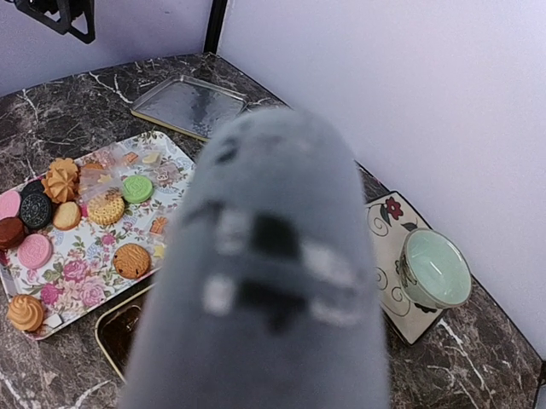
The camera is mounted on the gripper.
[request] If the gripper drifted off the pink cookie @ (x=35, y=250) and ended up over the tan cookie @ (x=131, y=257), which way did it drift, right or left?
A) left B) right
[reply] B)
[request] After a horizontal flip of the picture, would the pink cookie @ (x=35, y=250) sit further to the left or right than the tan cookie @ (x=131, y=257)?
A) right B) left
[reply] A)
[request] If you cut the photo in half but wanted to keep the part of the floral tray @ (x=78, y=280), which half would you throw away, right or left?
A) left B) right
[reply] B)
